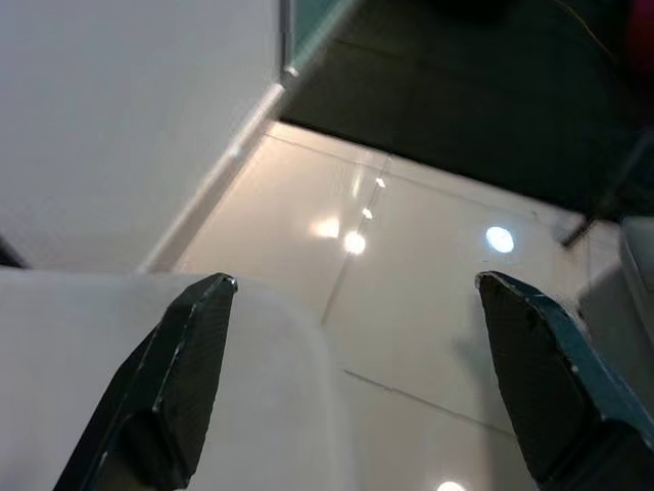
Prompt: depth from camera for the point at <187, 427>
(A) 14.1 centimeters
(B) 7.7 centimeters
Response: B

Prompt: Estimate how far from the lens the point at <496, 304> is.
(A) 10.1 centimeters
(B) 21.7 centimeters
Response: A

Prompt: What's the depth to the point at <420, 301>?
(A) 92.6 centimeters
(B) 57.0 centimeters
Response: A

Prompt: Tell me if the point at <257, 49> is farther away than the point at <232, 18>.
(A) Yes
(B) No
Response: A

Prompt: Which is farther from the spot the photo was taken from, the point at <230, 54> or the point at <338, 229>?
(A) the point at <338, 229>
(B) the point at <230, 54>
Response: A

